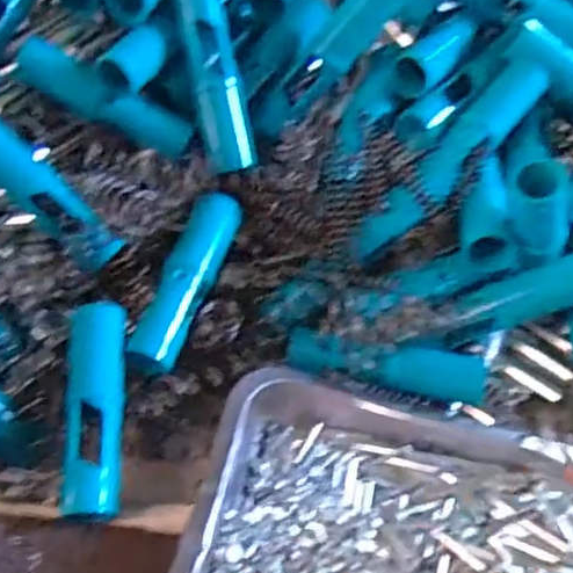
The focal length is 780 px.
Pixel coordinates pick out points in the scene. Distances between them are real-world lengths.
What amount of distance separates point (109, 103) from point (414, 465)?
29.9 centimetres

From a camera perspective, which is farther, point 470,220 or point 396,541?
point 470,220

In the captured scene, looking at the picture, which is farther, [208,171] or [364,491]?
[208,171]

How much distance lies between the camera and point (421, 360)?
1.587 ft

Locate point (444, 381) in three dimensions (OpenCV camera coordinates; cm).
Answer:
(9.7, 5.9, 48.3)

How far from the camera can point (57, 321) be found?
0.496m

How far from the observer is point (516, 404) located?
50.4 centimetres

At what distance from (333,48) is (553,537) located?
0.328 metres

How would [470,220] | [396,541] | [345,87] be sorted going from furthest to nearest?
[345,87], [470,220], [396,541]

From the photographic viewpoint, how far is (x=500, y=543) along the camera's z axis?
15.75 inches

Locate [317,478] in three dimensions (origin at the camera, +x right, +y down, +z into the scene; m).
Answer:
(0.017, 0.106, 0.423)

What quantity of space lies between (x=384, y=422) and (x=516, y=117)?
23.0cm

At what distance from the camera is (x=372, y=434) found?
441 mm

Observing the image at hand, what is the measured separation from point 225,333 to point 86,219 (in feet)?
0.360

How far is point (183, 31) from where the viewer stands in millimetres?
507

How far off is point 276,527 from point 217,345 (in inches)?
4.69

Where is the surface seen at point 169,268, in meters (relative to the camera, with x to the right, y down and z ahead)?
(-0.071, -0.011, 0.469)

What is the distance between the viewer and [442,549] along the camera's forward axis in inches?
15.65

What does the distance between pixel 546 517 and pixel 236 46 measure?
14.03 inches

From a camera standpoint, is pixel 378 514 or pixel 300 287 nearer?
pixel 378 514

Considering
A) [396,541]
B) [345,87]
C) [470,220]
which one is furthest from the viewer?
[345,87]

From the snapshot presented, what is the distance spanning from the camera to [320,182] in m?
0.500

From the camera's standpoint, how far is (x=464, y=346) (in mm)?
507
